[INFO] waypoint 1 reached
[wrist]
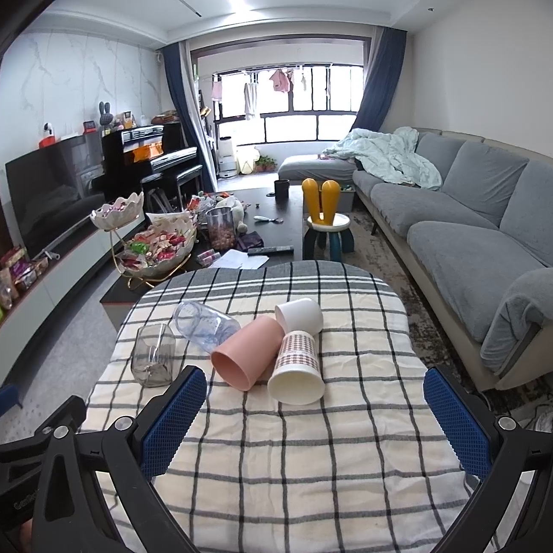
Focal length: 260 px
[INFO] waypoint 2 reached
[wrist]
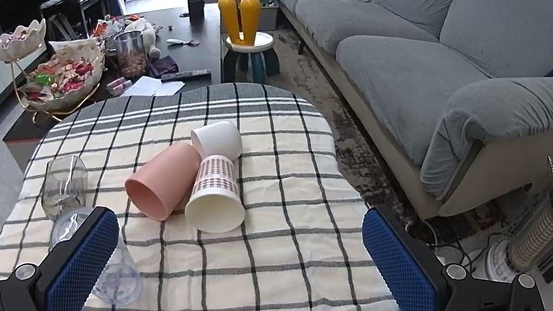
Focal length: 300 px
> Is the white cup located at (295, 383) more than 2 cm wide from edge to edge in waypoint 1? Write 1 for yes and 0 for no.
1
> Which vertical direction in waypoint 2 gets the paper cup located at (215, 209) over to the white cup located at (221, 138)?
Up
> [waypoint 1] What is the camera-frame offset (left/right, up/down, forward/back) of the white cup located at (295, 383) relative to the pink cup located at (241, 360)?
Right 7.0 cm / down 2.7 cm / back 0.4 cm
